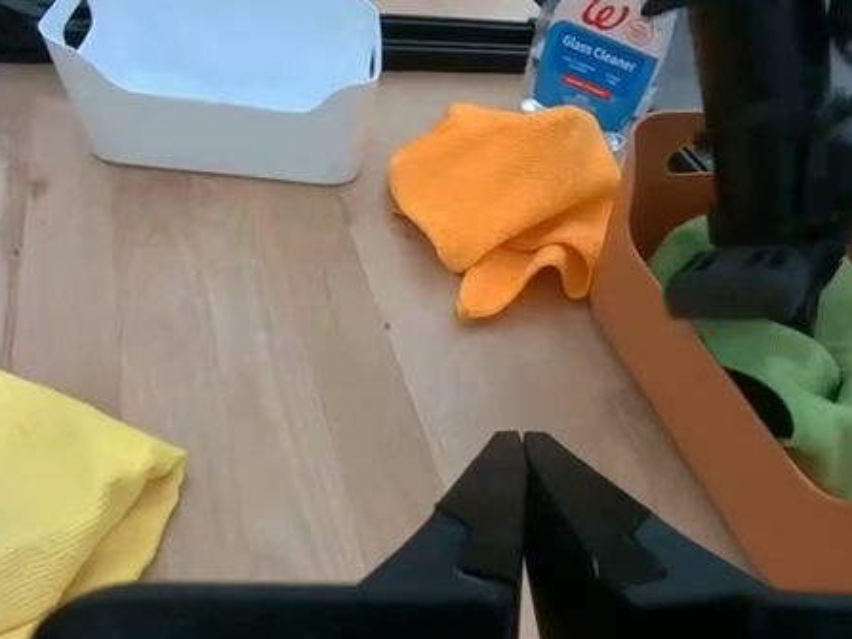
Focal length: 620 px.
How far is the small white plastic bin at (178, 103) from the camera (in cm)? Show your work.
Actual size ≈ 18.2 cm
Edges: (67, 92), (374, 92)
Size in the image = 374 - 67 = 307 px
Distance = focal length * actual size / size in the image = 620 * 18.2 / 307 = 36.8 cm
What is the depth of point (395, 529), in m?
0.284
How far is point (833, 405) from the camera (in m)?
0.275
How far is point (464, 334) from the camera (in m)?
0.371
